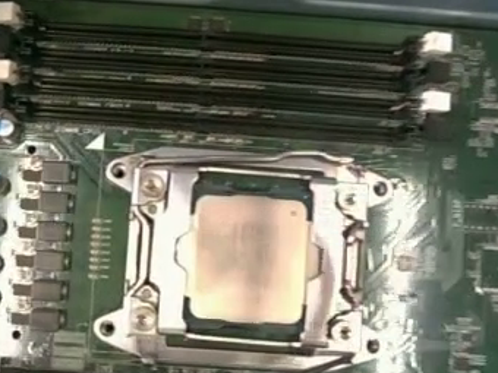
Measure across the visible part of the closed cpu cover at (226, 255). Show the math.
Real span ≈ 8.1 cm
Edge pixels: (128, 247), (360, 267)
Span in pixels = √((360 - 128)² + (267 - 247)²) = 233 px
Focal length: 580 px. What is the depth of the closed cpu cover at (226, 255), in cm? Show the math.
Depth = focal length × real span / span in pixels = 580 × 8.1 / 233 = 20.2 cm
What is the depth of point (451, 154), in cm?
21.1
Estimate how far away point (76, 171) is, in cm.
20.8
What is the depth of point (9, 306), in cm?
20.5
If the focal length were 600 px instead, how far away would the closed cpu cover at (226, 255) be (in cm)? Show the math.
Depth = focal length × real span / span in pixels = 600 × 8.1 / 233 = 20.9 cm
